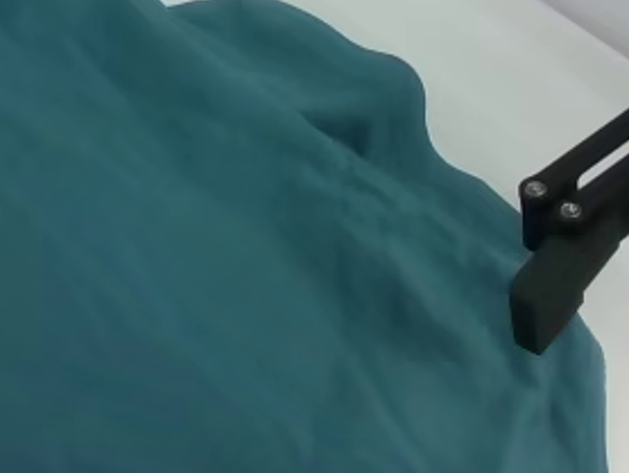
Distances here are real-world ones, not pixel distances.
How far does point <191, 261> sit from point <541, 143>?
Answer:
roughly 0.268 metres
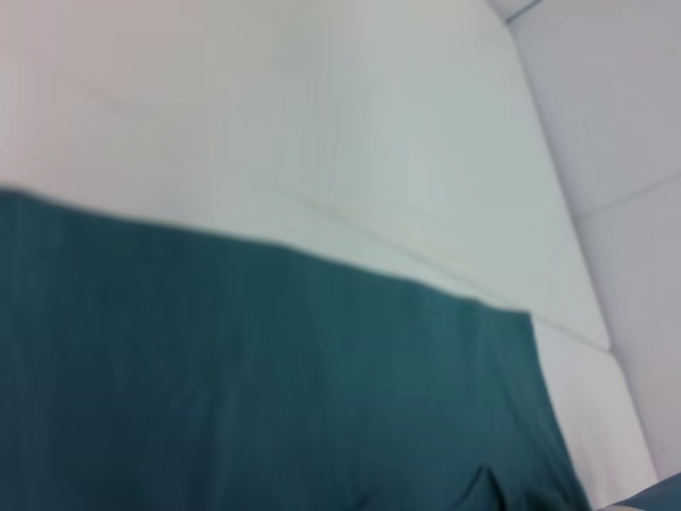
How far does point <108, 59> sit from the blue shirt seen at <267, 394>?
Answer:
roughly 0.193 metres
